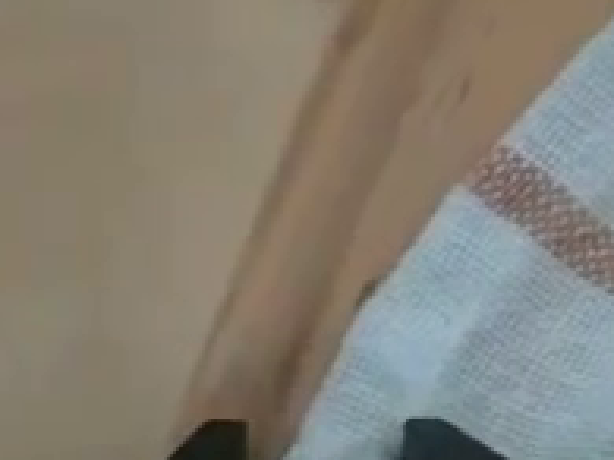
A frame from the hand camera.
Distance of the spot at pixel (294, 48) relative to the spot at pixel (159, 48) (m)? The distance from the spot at pixel (159, 48) to the spot at pixel (294, 48) is 0.017 m.
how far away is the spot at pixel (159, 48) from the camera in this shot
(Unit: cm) Measured from the camera, the spot at pixel (159, 48) is 12.1 cm away.
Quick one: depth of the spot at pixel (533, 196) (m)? The camera is separated from the spot at pixel (533, 196) by 0.126 m.
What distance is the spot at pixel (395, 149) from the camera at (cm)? The range from the camera to the spot at pixel (395, 149) is 12.7 cm.
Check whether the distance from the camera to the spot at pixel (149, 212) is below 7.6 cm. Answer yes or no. no
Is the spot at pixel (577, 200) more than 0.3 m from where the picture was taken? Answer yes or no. no
